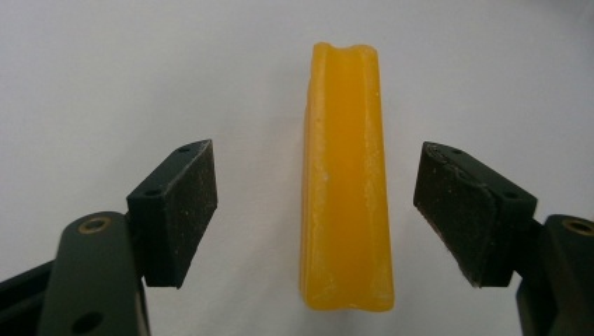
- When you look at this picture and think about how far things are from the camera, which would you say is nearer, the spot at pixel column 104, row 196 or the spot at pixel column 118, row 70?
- the spot at pixel column 104, row 196
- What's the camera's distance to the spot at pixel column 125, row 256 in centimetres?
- 6.2 centimetres
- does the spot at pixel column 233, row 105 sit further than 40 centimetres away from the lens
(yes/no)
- no
